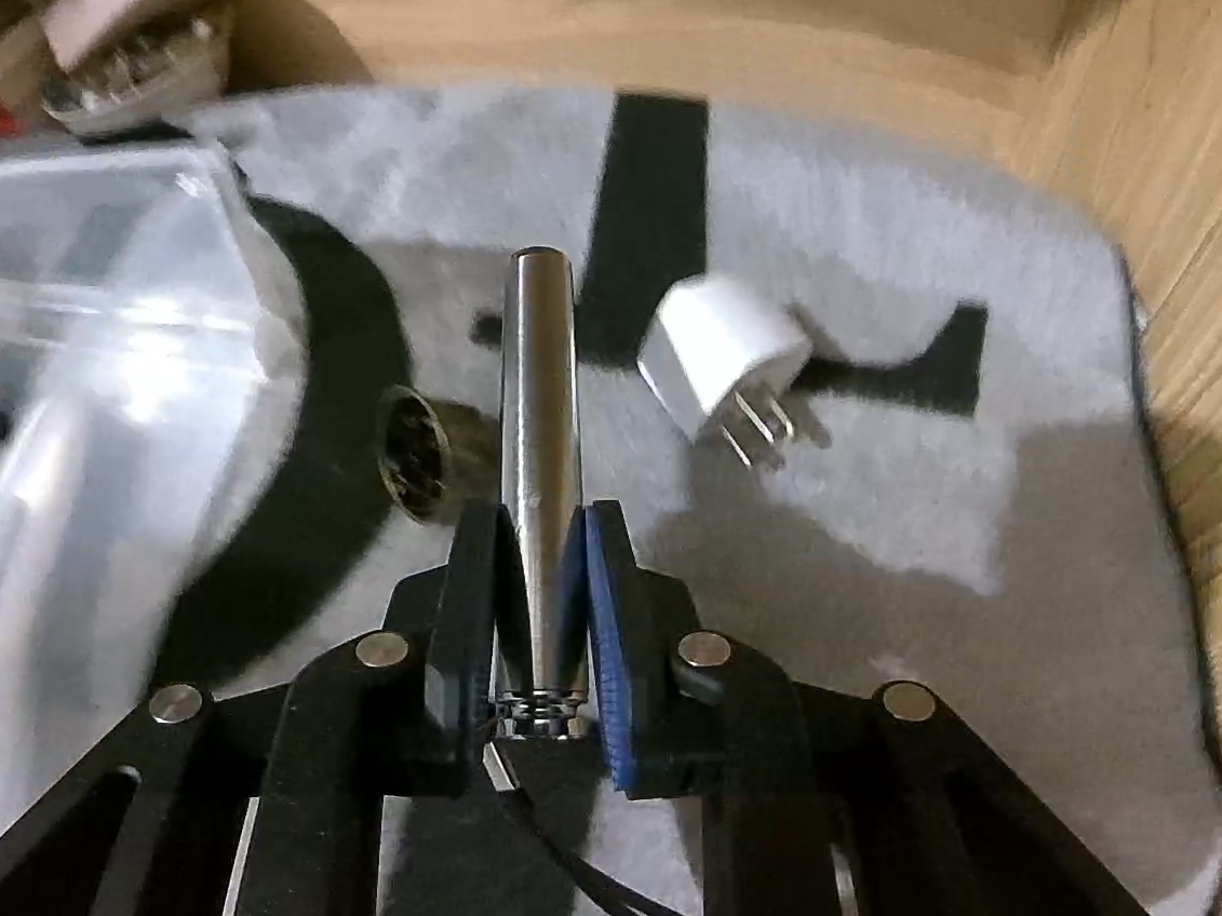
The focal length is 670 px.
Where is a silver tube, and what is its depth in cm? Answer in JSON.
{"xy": [540, 632], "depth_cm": 9.7}
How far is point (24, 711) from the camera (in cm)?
11.9
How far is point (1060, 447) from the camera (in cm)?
16.6
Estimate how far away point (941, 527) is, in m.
0.158
